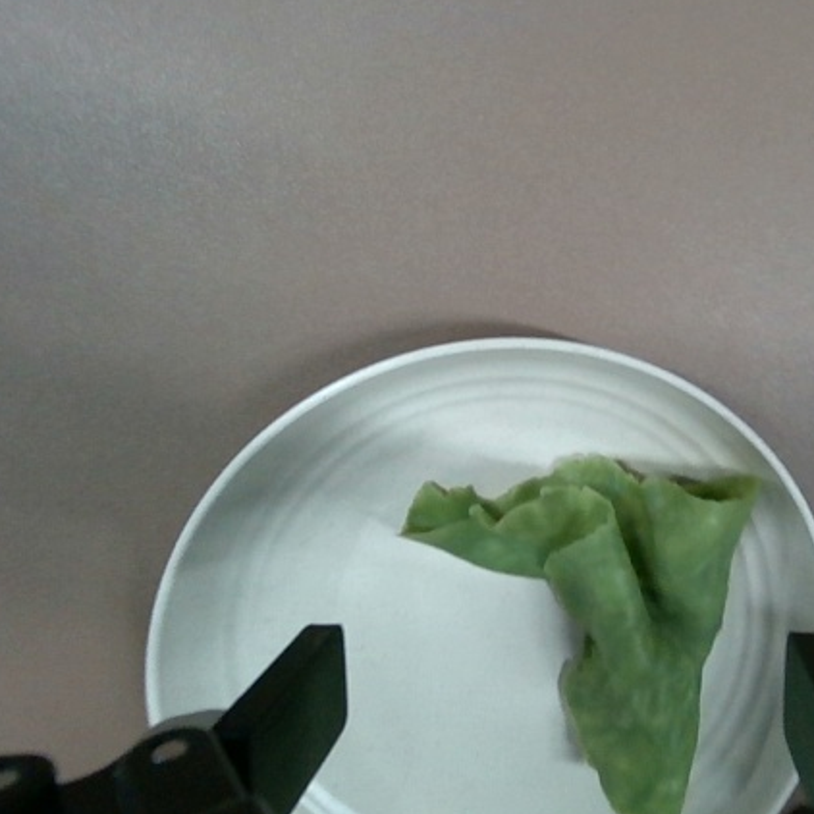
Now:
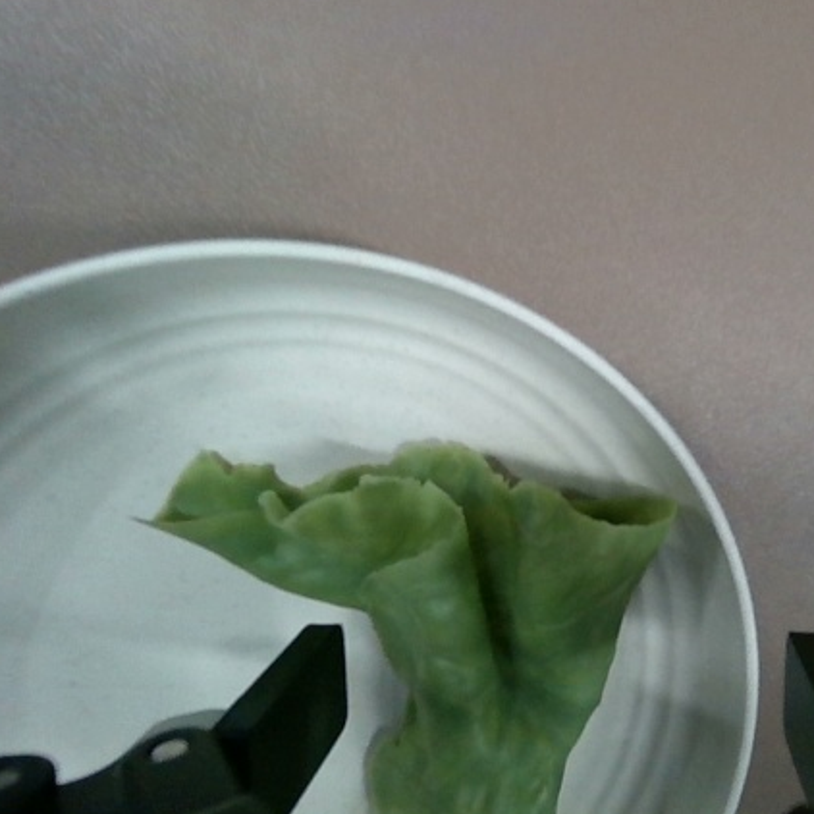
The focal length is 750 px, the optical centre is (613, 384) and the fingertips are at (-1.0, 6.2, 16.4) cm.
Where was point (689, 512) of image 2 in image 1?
[770, 483]
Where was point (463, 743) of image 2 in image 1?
[632, 662]
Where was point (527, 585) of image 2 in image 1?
[661, 549]
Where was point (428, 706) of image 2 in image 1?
[604, 640]
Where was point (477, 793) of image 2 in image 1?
[645, 694]
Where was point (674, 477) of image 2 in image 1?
[755, 460]
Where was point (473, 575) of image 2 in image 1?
[623, 547]
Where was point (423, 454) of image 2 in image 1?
[574, 465]
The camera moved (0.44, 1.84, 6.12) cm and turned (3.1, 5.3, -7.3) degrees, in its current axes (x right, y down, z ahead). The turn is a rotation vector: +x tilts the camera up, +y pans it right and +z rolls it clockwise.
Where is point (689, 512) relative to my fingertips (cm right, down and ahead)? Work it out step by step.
In image 1: (770, 483)
Lens distortion: small
Corrected for the turn = (770, 483) rotated by (-3.1, -5.3, 7.3) degrees = (684, 538)
Parallax in y = 538 - 512 = 26 px
Pixels from centre = 538 - 384 = 154 px
Depth = (focal length · move down - pixels from centre · move ahead) / parallax = (750 · 1.84 - 154 · 6.12) / 26 = (1380 - 942.48) / 26 = 437.52 / 26 = 16.8 cm
Right of the camera = (x - centre x) · depth / focal length = (689 - 613) · 16.8 / 750 = 1.7 cm
Down from the camera = (y - centre y) · depth / focal length = (512 - 384) · 16.8 / 750 = 2.9 cm
Offset = (right, down, depth) - fingertips = (1.7, 2.9, 16.8) - (-1.0, 6.2, 16.4) = (2.7, -3.3, 0.4) cm
Is that point where the fingertips would close? no
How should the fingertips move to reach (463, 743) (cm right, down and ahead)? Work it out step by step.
In image 1: (632, 662)
Lens distortion: small
Corrected for the turn = (632, 662) rotated by (-3.1, -5.3, 7.3) degrees = (523, 706)
Parallax in x = 523 - 463 = 60 px
Pixels from centre = 523 - 613 = -90 px
Depth = (focal length · move right - pixels from centre · move ahead) / parallax = (750 · 0.44 - (-90) · 6.12) / 60 = (330 - (-550.8)) / 60 = 880.8 / 60 = 14.7 cm
Right of the camera = (x - centre x) · depth / focal length = (463 - 613) · 14.7 / 750 = -2.9 cm
Down from the camera = (y - centre y) · depth / focal length = (743 - 384) · 14.7 / 750 = 7.0 cm
Offset = (right, down, depth) - fingertips = (-2.9, 7.0, 14.7) - (-1.0, 6.2, 16.4) = (-1.9, 0.8, -1.7) cm
Is that point where the fingertips would close? yes
